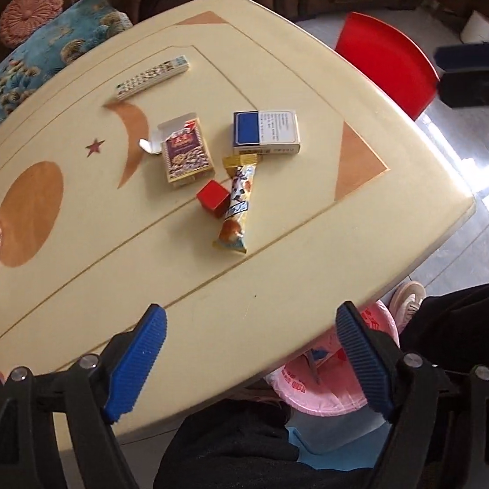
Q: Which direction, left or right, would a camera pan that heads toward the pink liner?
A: right
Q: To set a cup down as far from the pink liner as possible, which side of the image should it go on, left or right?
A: left
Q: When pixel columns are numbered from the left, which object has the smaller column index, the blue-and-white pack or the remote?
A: the remote
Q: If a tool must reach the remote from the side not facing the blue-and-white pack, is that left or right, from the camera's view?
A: left
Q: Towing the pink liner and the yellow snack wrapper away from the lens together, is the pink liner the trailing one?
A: no
